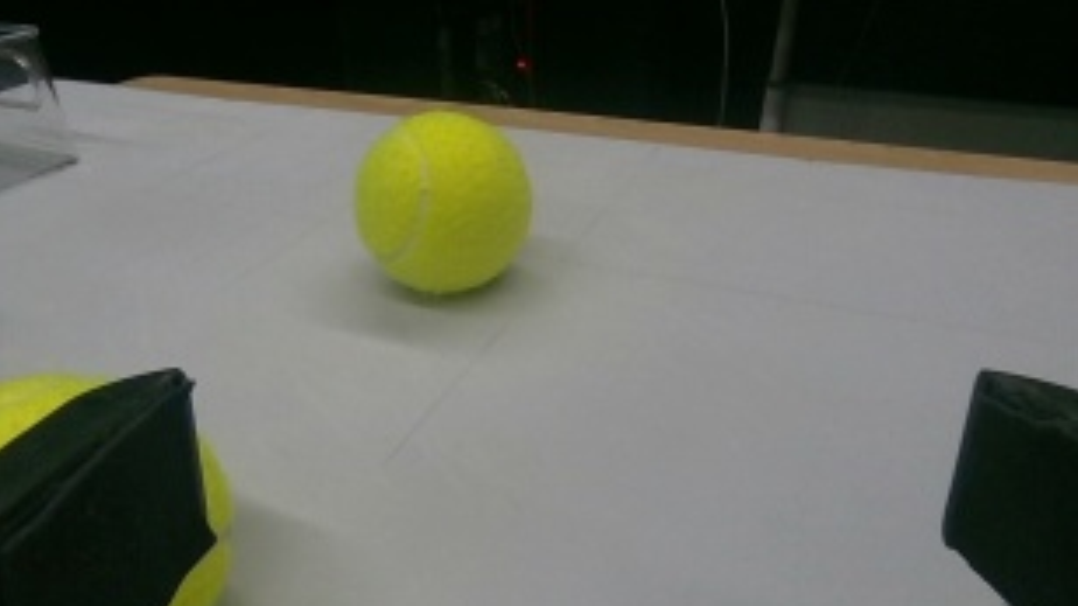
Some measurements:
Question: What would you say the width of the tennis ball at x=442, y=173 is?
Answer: 60 mm

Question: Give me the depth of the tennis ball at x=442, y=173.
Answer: 255 mm

